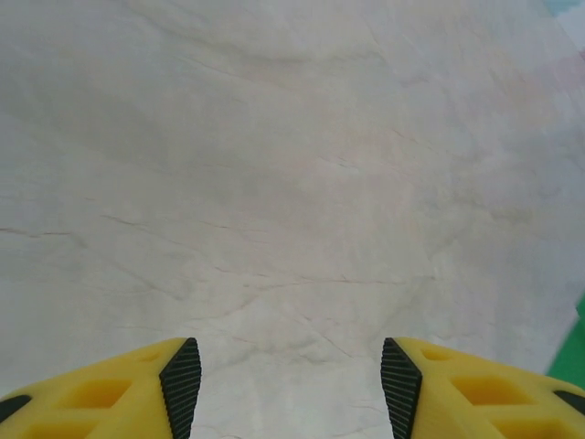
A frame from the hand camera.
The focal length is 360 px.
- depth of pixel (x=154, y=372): 71 millimetres
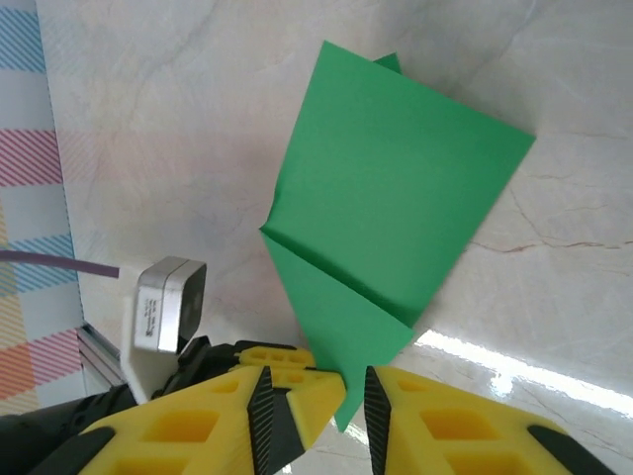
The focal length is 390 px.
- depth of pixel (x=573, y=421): 161 millimetres
